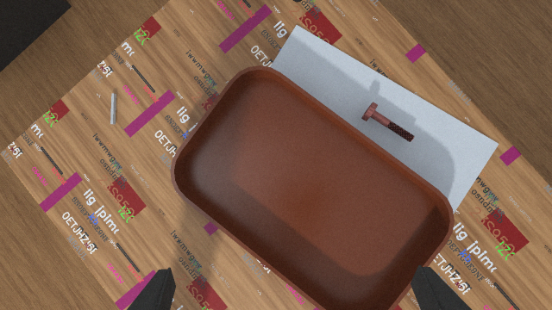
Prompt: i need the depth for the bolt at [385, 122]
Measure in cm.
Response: 38.0 cm

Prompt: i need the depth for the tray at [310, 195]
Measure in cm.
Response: 39.9 cm

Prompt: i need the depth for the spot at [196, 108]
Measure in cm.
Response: 41.9 cm

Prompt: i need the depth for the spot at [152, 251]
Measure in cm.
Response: 41.9 cm

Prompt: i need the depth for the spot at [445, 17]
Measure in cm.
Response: 100.5 cm

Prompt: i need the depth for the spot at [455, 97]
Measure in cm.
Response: 39.2 cm

